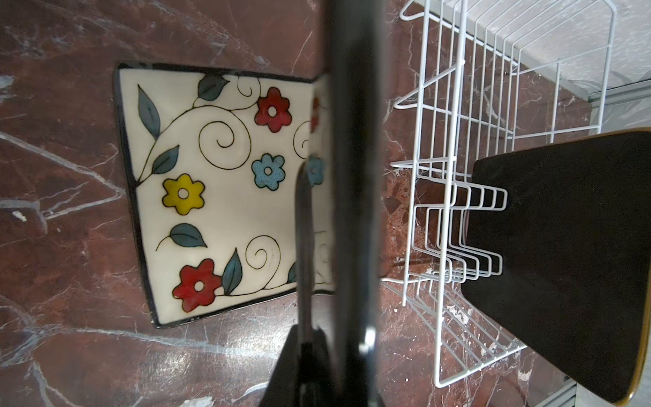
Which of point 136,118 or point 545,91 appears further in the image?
point 545,91

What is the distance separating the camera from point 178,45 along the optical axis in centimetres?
21.5

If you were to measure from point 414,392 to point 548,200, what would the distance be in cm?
33.1

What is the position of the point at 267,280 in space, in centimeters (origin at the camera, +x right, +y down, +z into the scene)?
(-6.1, 7.6, 24.8)

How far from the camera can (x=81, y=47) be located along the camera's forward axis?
7.31 inches

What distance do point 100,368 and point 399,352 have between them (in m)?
0.355

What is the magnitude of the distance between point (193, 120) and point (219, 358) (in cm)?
22.5

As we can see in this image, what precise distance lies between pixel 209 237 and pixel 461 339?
458 mm

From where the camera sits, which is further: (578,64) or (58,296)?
(578,64)

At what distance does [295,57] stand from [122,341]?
12.26 inches

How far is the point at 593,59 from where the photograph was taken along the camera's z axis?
0.511 metres

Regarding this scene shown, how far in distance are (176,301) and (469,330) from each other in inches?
18.99

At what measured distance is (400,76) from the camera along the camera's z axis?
0.328 metres

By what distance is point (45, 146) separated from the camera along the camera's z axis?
0.180 metres

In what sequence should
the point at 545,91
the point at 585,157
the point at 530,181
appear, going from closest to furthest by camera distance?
the point at 585,157
the point at 530,181
the point at 545,91

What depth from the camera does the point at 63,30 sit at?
0.181 meters

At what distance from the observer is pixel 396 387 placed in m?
0.361

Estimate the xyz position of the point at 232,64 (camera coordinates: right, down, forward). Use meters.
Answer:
(-0.094, -0.130, 0.236)

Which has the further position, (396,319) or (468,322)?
(468,322)

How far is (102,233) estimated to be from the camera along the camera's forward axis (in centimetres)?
19.8

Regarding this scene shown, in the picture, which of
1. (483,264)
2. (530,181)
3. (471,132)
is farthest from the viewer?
(471,132)

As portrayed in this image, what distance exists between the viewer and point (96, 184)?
0.195 m

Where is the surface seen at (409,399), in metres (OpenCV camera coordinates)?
(0.134, 0.294, 0.376)
